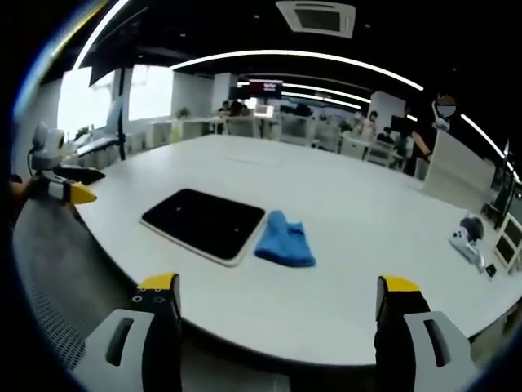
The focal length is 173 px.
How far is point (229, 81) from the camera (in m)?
5.51
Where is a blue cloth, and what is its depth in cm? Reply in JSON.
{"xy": [284, 241], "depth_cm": 26.3}
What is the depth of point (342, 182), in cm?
60.0
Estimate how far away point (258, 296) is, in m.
0.19
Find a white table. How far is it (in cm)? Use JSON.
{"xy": [350, 237], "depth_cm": 31.8}
